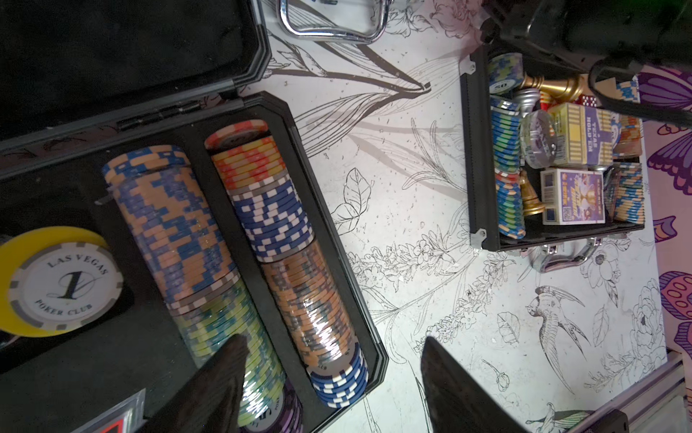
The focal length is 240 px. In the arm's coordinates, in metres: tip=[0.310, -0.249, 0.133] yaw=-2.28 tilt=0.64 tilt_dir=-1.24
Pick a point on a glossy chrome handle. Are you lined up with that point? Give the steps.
Glossy chrome handle: at (315, 33)
Where the gripper would land if lowered vertically: (303, 308)
Error right in the picture ≈ 0.022 m
Error up in the picture ≈ 0.208 m
Picture right, in the arm's axes = (cos(yaw), sin(yaw)) = (cos(-2.28), sin(-2.28)) = (-0.651, -0.759)
Picture up, in the arm's axes = (-sin(yaw), cos(yaw)) = (0.759, -0.651)
Move = error right × picture right + error up × picture up = 0.022 × (-0.651, -0.759) + 0.208 × (0.759, -0.651) = (0.144, -0.152) m
Goal = tip + move = (0.310, -0.249) + (0.144, -0.152) = (0.454, -0.401) m
Distance to move = √(0.144² + (-0.152)²) = 0.209 m
Lined up (within 0.02 m)? 0.209 ≥ 0.02, so no
